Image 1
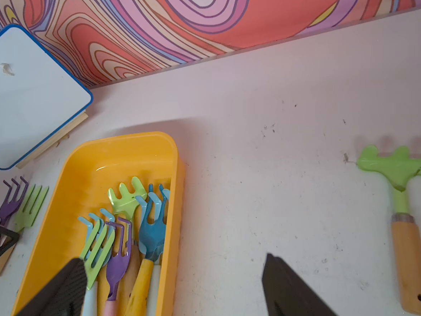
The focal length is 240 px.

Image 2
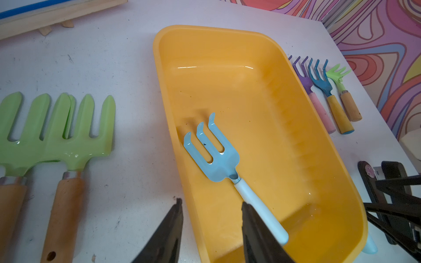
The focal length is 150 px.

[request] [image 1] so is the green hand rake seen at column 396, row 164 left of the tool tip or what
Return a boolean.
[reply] False
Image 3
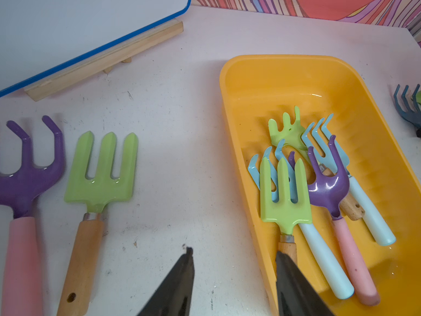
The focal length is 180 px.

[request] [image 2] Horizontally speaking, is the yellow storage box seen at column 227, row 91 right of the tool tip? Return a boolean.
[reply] True
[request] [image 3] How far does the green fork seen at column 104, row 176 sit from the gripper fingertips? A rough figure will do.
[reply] Roughly 207mm.
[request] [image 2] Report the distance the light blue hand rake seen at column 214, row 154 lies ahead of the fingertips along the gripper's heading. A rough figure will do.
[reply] It's 133mm.
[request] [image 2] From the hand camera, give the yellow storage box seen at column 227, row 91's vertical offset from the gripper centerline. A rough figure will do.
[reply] 18mm up relative to the gripper axis.
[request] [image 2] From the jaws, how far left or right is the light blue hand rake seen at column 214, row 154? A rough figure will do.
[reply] Just about 5mm to the right.
